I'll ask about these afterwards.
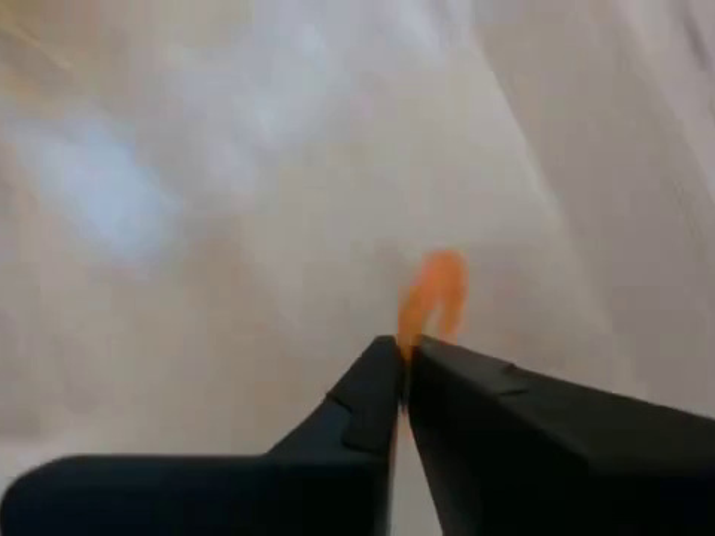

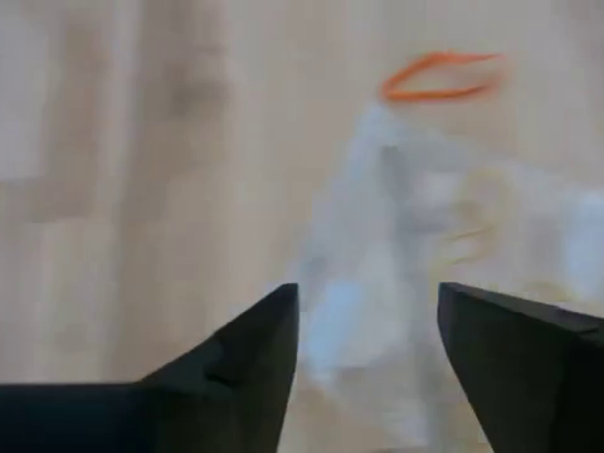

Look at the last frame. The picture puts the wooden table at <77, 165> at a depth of 280 mm.
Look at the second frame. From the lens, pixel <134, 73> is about 297 mm away.
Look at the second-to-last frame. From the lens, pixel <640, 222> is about 141 mm away.
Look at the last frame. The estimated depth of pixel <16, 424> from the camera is 37 mm.
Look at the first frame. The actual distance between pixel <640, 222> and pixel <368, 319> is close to 85 mm.
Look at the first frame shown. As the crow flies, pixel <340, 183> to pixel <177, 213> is 48 mm.
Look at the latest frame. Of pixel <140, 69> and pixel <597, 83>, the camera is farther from pixel <140, 69>.
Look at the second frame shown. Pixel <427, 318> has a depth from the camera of 213 mm.
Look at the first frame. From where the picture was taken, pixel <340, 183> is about 142 mm away.
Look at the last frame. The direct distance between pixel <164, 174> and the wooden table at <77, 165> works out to 62 mm.
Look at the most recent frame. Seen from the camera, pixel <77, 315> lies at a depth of 246 mm.
